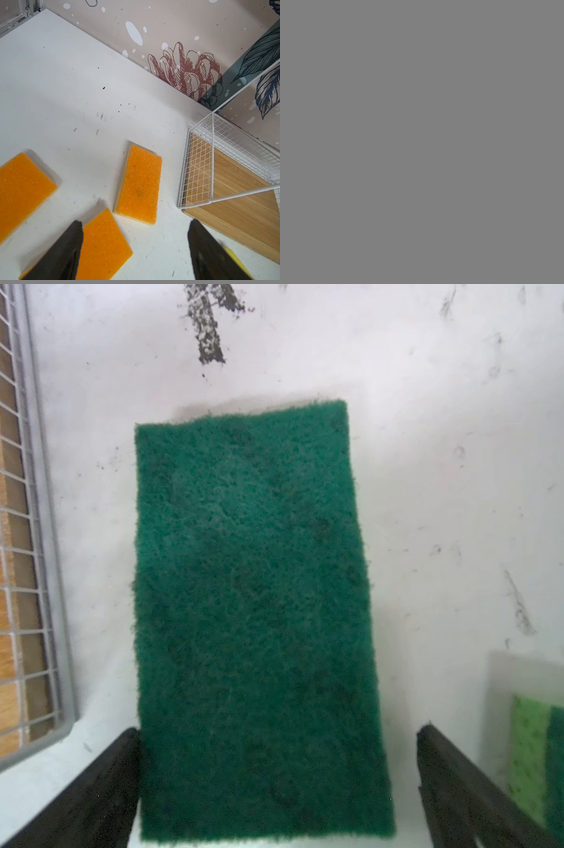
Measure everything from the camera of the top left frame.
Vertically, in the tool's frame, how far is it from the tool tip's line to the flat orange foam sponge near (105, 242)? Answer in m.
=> Down by 0.131 meters.
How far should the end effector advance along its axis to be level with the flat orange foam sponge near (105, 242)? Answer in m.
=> 0.072 meters.
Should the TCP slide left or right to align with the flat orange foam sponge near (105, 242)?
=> Left.
